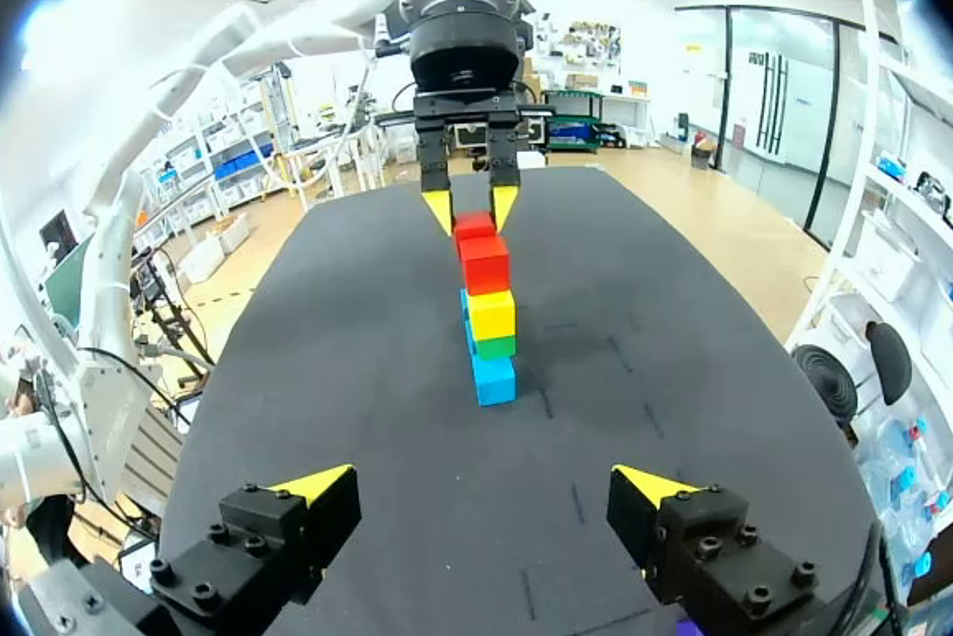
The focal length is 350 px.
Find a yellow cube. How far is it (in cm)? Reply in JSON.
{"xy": [491, 310], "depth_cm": 23.4}
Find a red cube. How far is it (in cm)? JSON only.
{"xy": [483, 254], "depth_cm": 22.1}
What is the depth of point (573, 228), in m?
0.493
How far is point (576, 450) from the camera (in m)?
0.248
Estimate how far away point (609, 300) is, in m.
0.368
